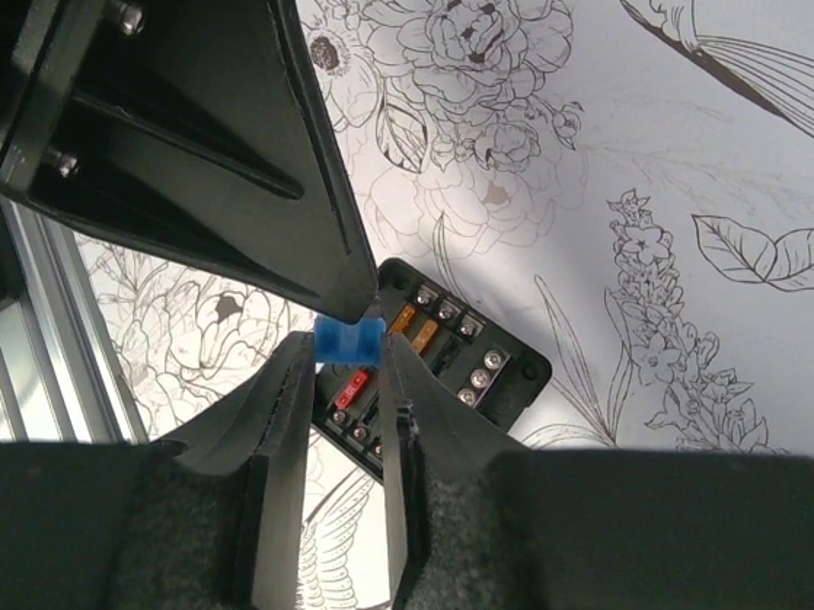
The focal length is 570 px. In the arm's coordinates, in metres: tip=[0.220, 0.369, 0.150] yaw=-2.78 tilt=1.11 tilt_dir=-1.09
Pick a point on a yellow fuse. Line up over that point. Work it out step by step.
Yellow fuse: at (430, 328)
Going straight down, the gripper lands at: (331, 346)
Error right in the image: about 0.015 m
Error up in the image: about 0.018 m
Image right, in the arm's axes = (cos(yaw), sin(yaw)) = (cos(-2.78), sin(-2.78)) = (-0.935, -0.354)
Image up, in the arm's axes = (-sin(yaw), cos(yaw)) = (0.354, -0.935)
Move = error right * image right + error up * image up = 0.015 * (-0.935, -0.354) + 0.018 * (0.354, -0.935) = (-0.008, -0.022) m
Goal = tip + move = (0.220, 0.369) + (-0.008, -0.022) = (0.212, 0.347) m
Distance to move = sqrt((-0.008)^2 + (-0.022)^2) = 0.023 m
Lined up before moving (within 0.02 m)? 0.023 >= 0.02, so no
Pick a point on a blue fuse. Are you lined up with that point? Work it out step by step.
Blue fuse: at (345, 345)
Going straight down, the gripper lands at: (331, 346)
Error right in the image: about 0.003 m
Error up in the image: about 0.000 m
Image right, in the arm's axes = (cos(yaw), sin(yaw)) = (cos(-2.78), sin(-2.78)) = (-0.935, -0.354)
Image up, in the arm's axes = (-sin(yaw), cos(yaw)) = (0.354, -0.935)
Move = error right * image right + error up * image up = 0.003 * (-0.935, -0.354) + 0.000 * (0.354, -0.935) = (-0.003, -0.001) m
Goal = tip + move = (0.220, 0.369) + (-0.003, -0.001) = (0.217, 0.368) m
Distance to move = sqrt((-0.003)^2 + (-0.001)^2) = 0.003 m
Lined up (within 0.02 m)? 0.003 < 0.02, so yes
